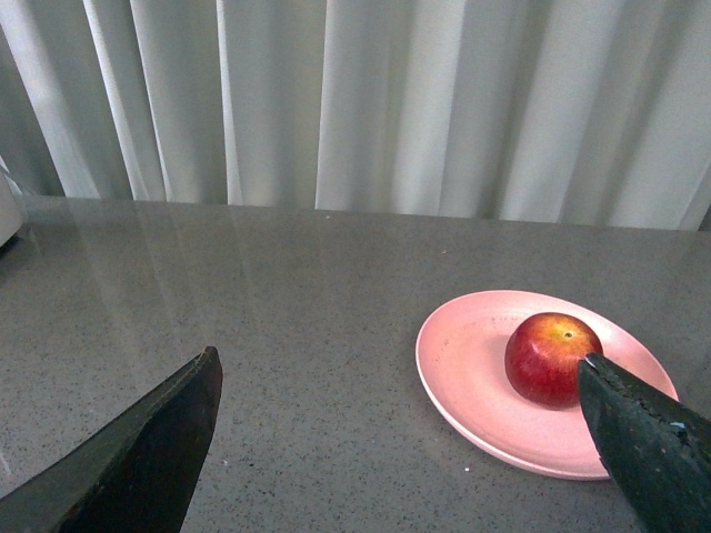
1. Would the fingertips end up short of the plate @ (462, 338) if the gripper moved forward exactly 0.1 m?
Yes
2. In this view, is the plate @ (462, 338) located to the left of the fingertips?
No
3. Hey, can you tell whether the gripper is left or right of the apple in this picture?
Left
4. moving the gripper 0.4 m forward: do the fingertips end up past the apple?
Yes
